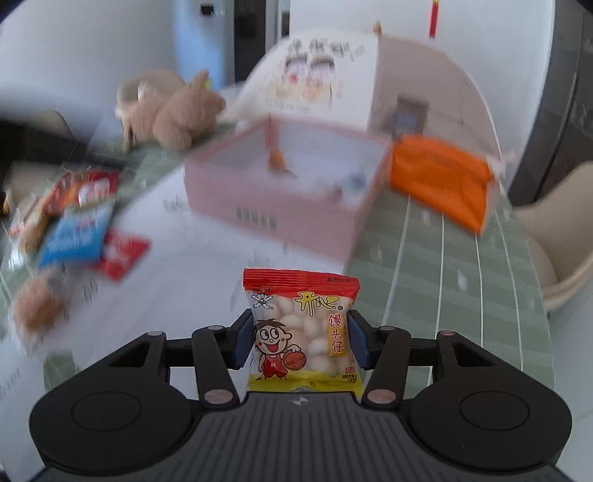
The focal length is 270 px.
So how far away from us is the spot at pixel (458,72) in this picture, in m? A rough figure will do.
0.45

Next, the distance between the tan plush toy at (178,115) and the green checked cloth at (426,282). Use m. A rough figure will do.
0.45

camera to the green checked cloth at (426,282) distance pls
Use m. A rough figure will do.
0.25

How far is the counter at (445,260) to the small snack packet at (302,332), in m? A rough figure will do.
0.22

Say which is more distant from the camera: the spot at pixel (462,203) or the small snack packet at (302,332).
spot at pixel (462,203)

